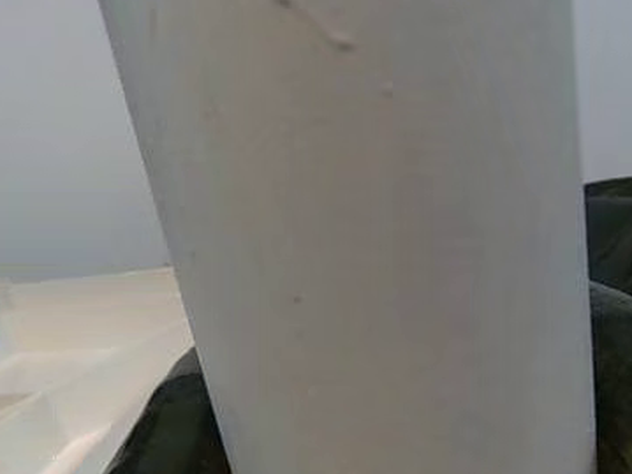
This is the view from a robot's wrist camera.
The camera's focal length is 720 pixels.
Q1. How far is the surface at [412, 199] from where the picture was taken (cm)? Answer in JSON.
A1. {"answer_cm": 5.3}

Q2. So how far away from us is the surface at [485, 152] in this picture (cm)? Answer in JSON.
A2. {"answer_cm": 5.4}

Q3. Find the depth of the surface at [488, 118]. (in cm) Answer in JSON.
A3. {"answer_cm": 5.4}

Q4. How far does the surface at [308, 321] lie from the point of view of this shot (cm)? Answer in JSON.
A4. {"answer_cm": 5.6}

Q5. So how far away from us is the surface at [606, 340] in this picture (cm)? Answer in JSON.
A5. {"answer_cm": 6.7}

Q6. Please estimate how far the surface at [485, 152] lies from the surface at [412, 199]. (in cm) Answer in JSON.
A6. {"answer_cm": 0.7}

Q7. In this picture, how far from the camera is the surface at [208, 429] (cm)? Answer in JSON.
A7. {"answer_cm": 6.6}

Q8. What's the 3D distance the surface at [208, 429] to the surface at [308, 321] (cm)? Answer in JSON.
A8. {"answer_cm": 1.7}

